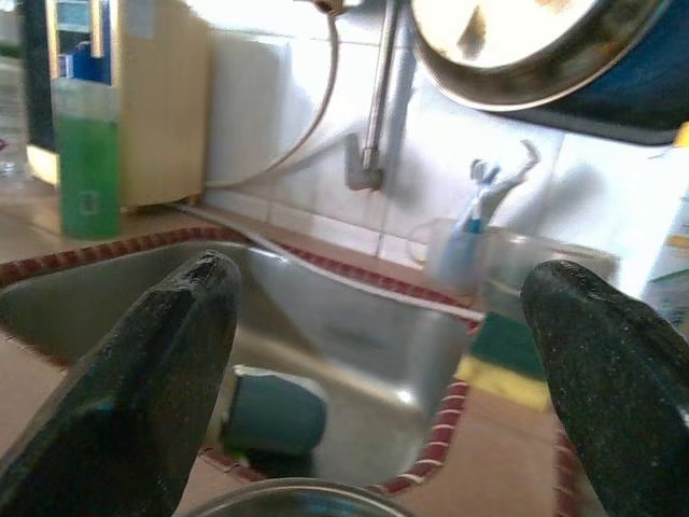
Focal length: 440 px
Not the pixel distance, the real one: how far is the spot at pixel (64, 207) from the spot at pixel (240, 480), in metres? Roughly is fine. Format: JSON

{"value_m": 0.40}

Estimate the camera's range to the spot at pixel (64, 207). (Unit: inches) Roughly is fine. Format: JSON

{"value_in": 19}

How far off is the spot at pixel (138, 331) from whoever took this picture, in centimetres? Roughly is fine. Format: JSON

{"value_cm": 6}

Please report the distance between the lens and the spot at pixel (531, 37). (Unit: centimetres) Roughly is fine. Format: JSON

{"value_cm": 40}

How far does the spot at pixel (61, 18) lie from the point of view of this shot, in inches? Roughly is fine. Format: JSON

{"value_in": 21}

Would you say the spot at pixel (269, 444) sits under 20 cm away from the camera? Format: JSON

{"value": false}

